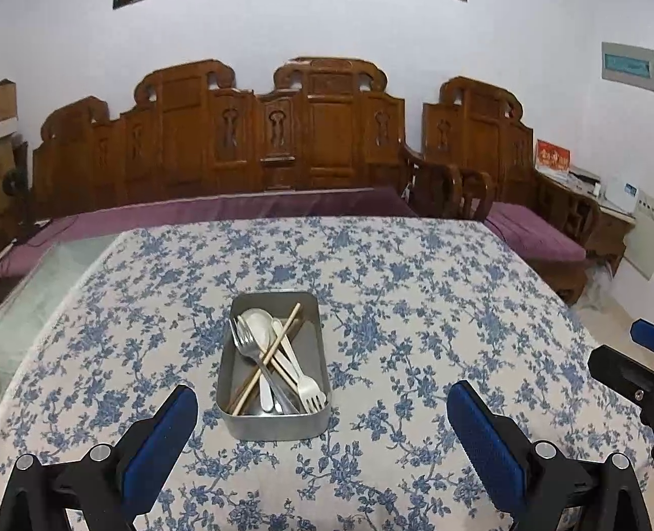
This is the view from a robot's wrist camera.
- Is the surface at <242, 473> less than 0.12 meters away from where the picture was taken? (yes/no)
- no
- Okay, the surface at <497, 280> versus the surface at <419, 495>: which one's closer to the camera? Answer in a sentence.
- That would be the surface at <419, 495>.
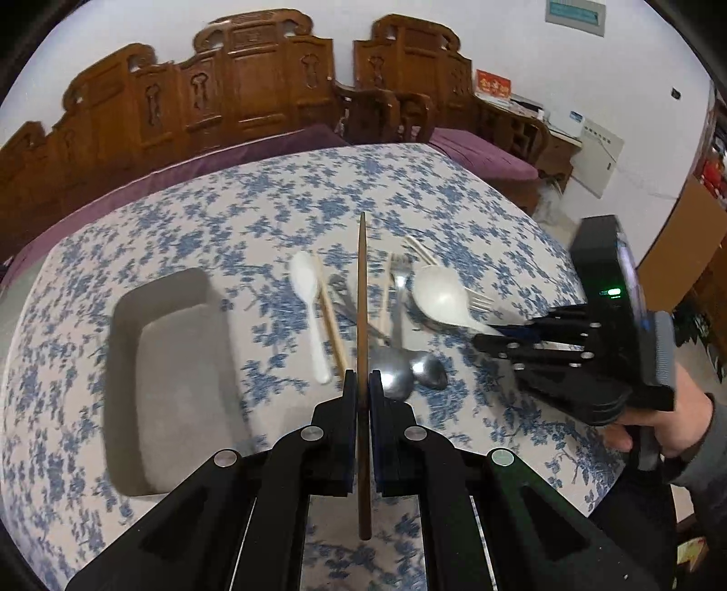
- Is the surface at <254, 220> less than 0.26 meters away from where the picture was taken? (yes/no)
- no
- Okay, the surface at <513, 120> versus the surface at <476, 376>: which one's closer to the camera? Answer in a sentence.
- That would be the surface at <476, 376>.
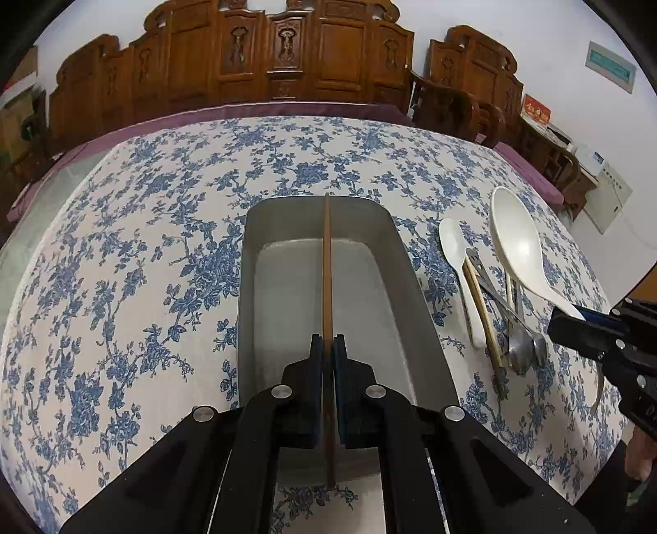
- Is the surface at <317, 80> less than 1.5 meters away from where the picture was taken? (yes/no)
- yes
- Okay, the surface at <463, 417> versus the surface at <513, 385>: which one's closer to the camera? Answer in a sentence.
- That would be the surface at <463, 417>.
